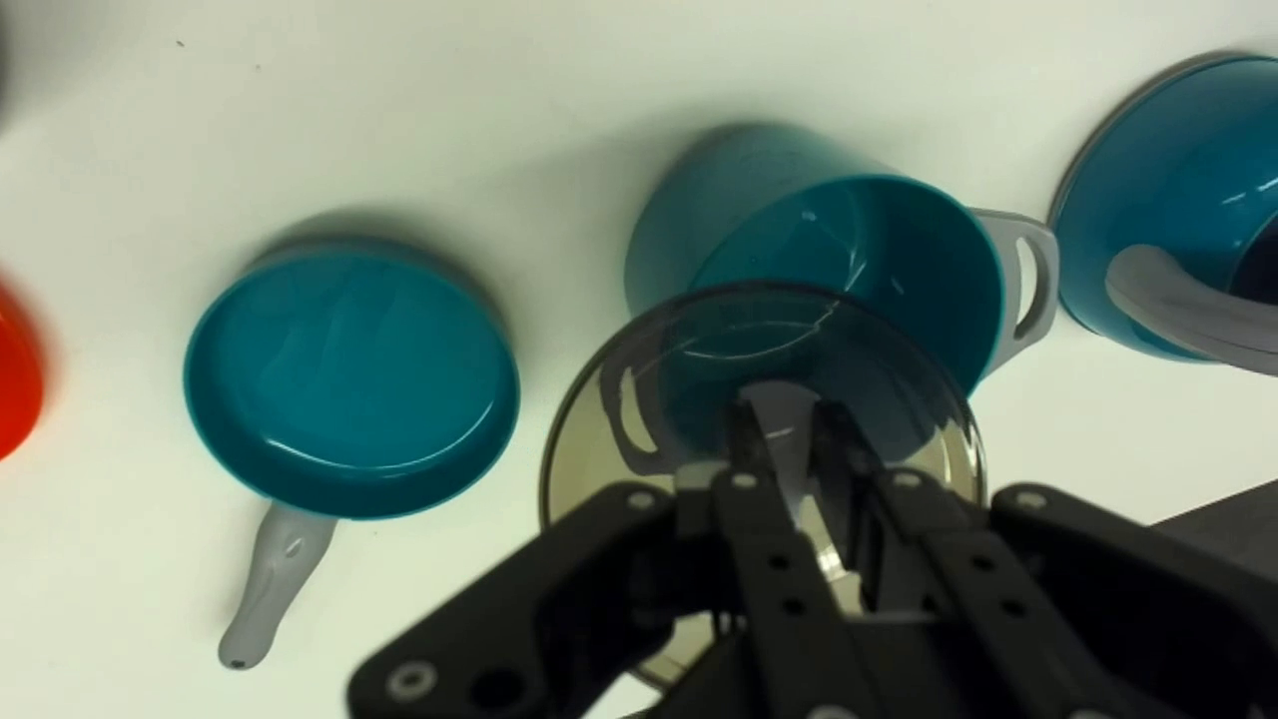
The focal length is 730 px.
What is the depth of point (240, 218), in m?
0.25
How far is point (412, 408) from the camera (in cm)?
29.4
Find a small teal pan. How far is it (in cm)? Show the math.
Position in the image: (352, 377)
Endpoints: (208, 309), (383, 518)
Size in the image = sqrt((383 - 208)**2 + (518 - 309)**2) = 273 px
Physical size ~ 10.2 cm
Depth = focal length * physical size / size in the image = 730 * 10.2 / 273 = 27.3 cm
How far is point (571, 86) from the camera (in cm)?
24.9
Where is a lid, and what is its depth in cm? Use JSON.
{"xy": [779, 346], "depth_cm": 18.2}
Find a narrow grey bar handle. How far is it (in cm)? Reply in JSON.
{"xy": [295, 532], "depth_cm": 29.2}
